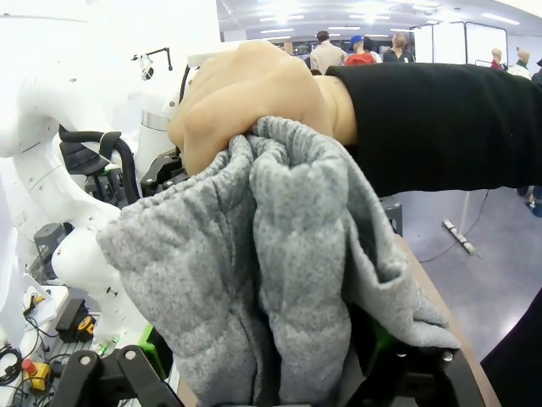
| distance from camera to the surface at (121, 80) | 318 centimetres. |
| viewer distance to the surface at (373, 13) | 474 centimetres. |
| range to the surface at (35, 364) | 62 centimetres. |
| the surface at (481, 211) depth (from camera) | 244 centimetres. |
| the surface at (481, 211)–the surface at (502, 23) distance | 385 centimetres. |
| distance from camera to the surface at (502, 23) | 336 centimetres. |
| the surface at (468, 52) depth value | 387 centimetres. |
